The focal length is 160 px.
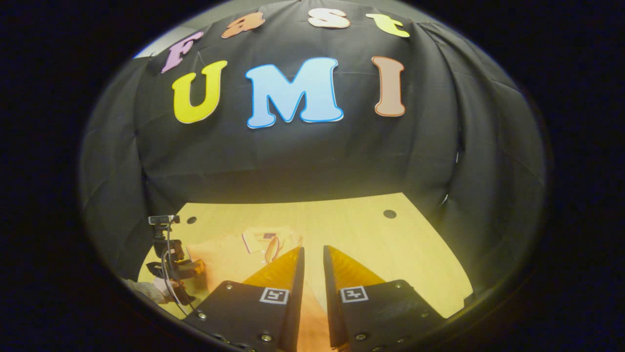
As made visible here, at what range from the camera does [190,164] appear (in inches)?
23.01

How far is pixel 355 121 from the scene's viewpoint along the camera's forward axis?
54.2 centimetres

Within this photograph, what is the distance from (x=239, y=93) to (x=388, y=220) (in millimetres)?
804

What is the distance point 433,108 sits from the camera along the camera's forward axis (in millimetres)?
474

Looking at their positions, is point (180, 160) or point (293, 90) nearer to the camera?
point (293, 90)

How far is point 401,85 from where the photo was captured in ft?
1.517

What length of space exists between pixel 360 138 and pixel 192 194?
0.878 meters

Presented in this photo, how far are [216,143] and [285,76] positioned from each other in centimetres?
42.1

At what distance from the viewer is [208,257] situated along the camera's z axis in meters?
0.363

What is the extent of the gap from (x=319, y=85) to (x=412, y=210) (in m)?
0.668

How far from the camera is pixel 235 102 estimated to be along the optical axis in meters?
0.498

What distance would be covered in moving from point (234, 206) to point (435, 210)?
1076 millimetres

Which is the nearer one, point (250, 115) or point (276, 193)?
point (250, 115)

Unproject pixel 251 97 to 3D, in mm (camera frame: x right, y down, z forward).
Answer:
(-240, -364, 496)

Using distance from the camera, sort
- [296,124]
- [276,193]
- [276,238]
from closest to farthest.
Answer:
1. [276,238]
2. [296,124]
3. [276,193]

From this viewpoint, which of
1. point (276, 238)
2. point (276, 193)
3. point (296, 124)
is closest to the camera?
point (276, 238)

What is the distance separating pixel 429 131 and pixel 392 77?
12.31 inches

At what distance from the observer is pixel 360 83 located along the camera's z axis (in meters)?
0.475

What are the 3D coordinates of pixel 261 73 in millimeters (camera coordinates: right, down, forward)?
(-203, -477, 457)

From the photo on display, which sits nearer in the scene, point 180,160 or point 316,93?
point 316,93

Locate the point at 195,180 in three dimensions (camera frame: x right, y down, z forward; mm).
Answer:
(-590, 3, 622)

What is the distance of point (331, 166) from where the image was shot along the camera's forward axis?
2.049 feet

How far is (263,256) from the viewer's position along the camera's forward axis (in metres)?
0.400
